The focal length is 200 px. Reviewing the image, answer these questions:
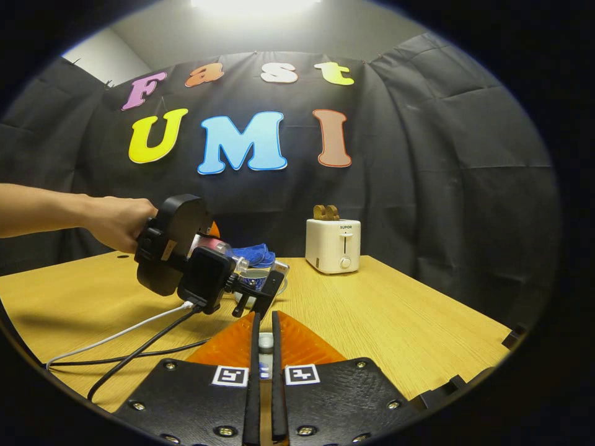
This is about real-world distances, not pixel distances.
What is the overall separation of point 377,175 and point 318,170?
254 millimetres

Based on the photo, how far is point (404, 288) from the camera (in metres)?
0.38

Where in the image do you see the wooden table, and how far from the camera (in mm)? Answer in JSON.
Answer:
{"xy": [393, 321], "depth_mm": 254}

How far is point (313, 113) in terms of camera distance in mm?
743

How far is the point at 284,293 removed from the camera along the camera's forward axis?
0.40 m

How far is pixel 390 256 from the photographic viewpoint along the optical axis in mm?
730

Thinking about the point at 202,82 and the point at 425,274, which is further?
the point at 202,82

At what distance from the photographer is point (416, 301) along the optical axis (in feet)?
1.01

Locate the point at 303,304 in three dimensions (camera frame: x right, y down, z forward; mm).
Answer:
(16, 174, 347)

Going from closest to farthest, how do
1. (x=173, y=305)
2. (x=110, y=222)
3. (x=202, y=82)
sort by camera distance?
(x=110, y=222)
(x=173, y=305)
(x=202, y=82)

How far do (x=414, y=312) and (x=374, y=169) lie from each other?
0.67 m

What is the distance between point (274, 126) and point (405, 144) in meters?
0.57

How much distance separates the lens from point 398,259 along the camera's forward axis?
0.71 m

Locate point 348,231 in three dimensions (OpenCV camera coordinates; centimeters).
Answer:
(13.7, 2.4, 51.7)

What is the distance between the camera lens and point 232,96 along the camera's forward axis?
70.1 cm

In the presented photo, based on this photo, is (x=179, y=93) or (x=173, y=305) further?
(x=179, y=93)

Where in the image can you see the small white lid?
[266,342]

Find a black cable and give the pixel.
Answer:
(136,354)

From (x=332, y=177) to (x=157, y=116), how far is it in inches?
34.84

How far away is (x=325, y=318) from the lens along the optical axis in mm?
286
